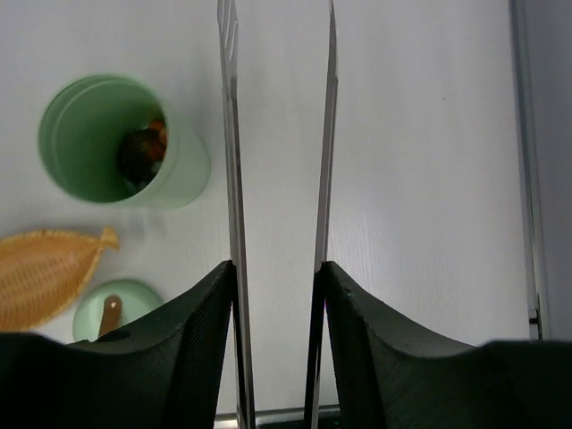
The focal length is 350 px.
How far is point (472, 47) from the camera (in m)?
0.430
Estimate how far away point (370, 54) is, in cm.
42.6
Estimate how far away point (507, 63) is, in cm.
43.3
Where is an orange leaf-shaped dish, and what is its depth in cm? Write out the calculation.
Location: (46, 265)
Opposite edges: (57, 230), (60, 311)
Span in the image = √((60 − 57)² + (311 − 230)²) = 81 px
Real span ≈ 9.2 cm
Distance from the camera = focal length × real span / span in the image = 350 × 9.2 / 81 = 39.8 cm
